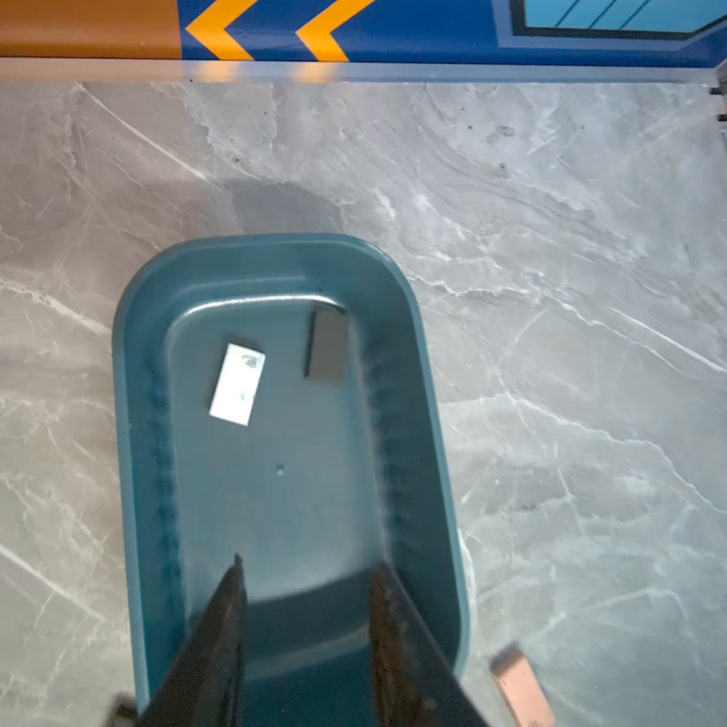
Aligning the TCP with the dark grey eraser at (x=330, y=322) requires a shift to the right.
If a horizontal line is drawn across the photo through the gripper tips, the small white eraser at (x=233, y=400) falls above it.
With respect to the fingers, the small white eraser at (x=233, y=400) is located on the left.
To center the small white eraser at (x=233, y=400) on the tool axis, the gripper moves 4.8 cm left and 4.9 cm down.
